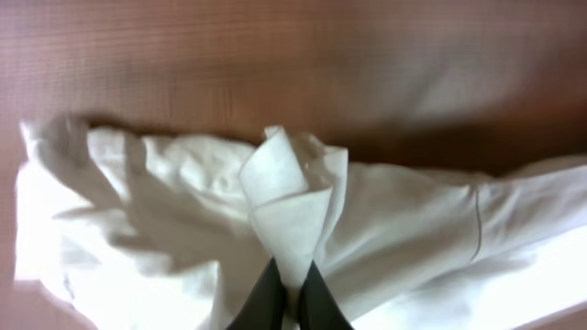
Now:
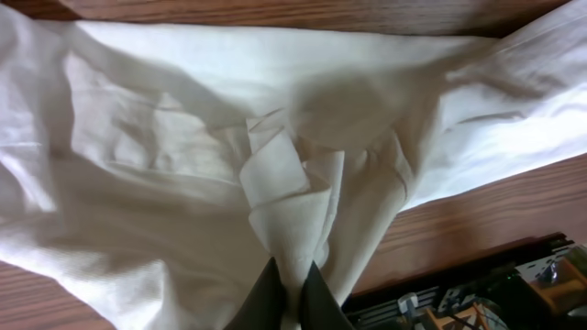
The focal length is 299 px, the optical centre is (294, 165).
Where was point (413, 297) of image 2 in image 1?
out of view
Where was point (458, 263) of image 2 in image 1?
out of view
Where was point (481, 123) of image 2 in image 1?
[490, 274]
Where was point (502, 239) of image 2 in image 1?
out of view
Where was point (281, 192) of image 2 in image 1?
moved
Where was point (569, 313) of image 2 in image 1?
out of view
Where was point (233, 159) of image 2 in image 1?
hidden
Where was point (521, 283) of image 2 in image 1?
out of view
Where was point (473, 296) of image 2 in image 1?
out of view
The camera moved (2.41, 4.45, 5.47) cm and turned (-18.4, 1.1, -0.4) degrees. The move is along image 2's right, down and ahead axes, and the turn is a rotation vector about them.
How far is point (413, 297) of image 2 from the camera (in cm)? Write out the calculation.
In image 1: out of view, so can't triangulate
Depth by eye ≈ 39.9 cm
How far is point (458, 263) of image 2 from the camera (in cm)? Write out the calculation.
In image 1: out of view, so can't triangulate
Depth by eye ≈ 43.5 cm
